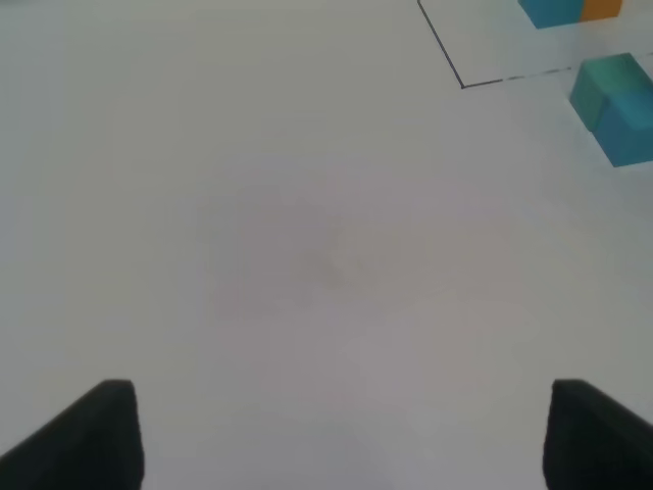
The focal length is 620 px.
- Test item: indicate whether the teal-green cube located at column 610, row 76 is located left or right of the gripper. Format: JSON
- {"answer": "right"}
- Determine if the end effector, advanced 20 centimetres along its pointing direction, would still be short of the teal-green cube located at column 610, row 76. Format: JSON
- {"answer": true}
